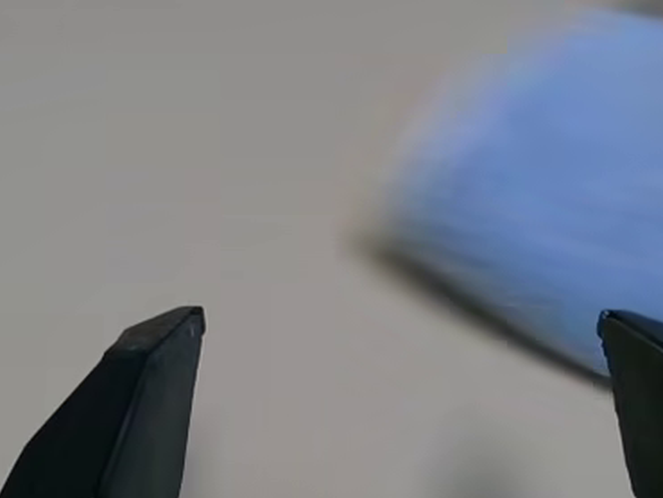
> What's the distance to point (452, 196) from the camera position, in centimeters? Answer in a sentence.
The estimated depth of point (452, 196) from the camera is 22.2 cm.
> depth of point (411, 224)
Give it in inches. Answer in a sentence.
The estimated depth of point (411, 224) from the camera is 8.7 in.
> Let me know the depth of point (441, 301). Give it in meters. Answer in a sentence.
Point (441, 301) sits 0.208 m from the camera.
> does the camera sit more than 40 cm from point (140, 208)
No.
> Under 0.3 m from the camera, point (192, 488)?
Yes.
